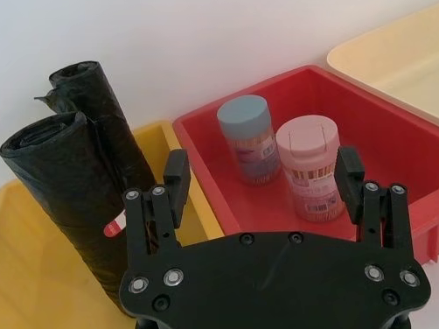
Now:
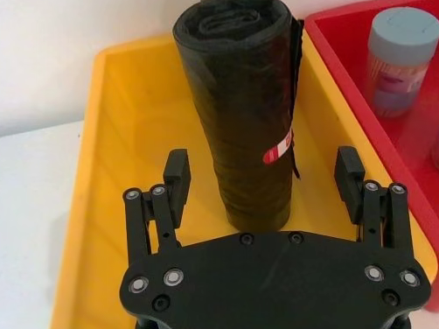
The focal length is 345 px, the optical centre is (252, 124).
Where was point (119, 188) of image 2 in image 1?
[11, 303]
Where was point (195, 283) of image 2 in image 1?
on the gripper
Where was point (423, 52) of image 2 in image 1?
[258, 124]
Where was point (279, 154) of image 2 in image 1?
[120, 226]
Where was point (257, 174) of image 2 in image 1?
[107, 248]
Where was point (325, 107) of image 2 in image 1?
hidden
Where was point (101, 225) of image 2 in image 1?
out of view
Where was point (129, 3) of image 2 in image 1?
hidden
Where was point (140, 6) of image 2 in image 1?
hidden
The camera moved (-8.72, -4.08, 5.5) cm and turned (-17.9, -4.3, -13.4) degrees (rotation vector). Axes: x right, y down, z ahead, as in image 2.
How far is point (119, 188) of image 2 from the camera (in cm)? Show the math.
Same point in image 1: (11, 303)
Lens distortion: small
With the camera's turn undone = (11, 303) rotated by (17.9, 4.3, 13.4) degrees = (45, 129)
Parallax in x = 45 - 119 = -74 px
Pixels from centre = 45 - 252 = -207 px
Depth = (focal length * move right - pixels from centre * move ahead) / parallax = (345 * (-8.72) - (-207) * 5.5) / (-74) = (-3008.4 - (-1138.5)) / (-74) = -1869.9 / (-74) = 25.3 cm
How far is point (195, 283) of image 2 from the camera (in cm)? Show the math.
Same point in image 1: it moves with the camera, so can't triangulate
Depth: about 10.1 cm
